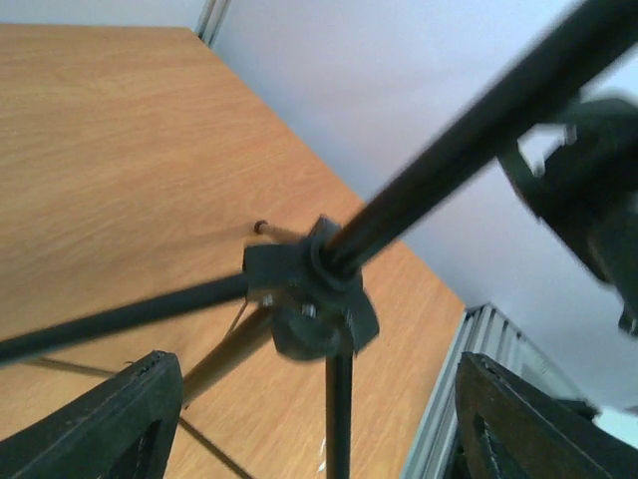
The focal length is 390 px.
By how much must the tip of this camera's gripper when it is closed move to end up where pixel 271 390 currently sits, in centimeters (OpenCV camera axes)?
(-4.4, 11.6, 28.4)

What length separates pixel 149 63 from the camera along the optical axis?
586 millimetres

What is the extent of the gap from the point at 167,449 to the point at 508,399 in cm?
7.4

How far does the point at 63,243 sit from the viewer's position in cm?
35.6

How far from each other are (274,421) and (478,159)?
0.326 meters

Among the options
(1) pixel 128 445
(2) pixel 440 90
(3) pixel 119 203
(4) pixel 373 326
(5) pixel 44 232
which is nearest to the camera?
(1) pixel 128 445

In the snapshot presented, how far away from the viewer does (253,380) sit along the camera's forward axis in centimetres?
37.6

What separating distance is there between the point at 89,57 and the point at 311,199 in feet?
1.182

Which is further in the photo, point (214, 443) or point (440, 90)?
point (440, 90)

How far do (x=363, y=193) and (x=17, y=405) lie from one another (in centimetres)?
56.4

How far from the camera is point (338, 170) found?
71.5 centimetres

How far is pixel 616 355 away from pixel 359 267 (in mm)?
674

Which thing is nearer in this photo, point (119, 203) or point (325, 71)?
point (119, 203)

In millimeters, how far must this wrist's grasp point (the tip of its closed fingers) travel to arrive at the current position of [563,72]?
97

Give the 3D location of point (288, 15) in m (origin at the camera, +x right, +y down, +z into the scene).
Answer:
(-0.046, -0.372, 0.652)

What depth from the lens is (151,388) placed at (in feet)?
0.257

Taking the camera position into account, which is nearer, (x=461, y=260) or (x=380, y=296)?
(x=380, y=296)

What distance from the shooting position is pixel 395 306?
1.814 feet

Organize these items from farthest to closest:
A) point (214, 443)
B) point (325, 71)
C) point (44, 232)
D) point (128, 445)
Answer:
point (325, 71) > point (44, 232) > point (214, 443) > point (128, 445)

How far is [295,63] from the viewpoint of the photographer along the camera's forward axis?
67.8cm

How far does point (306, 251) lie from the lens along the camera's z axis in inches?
6.73

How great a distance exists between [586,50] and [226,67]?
0.696m

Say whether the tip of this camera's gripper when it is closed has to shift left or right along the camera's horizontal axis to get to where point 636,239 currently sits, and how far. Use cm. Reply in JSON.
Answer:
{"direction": "right", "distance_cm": 10.2}

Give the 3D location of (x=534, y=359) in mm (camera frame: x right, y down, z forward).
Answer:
(370, 208, 654)

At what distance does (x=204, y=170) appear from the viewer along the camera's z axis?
1.683 feet

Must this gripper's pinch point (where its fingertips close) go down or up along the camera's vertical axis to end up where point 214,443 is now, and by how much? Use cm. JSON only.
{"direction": "down", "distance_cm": 14.0}

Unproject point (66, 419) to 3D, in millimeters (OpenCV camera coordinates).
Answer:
(-39, 28, 60)
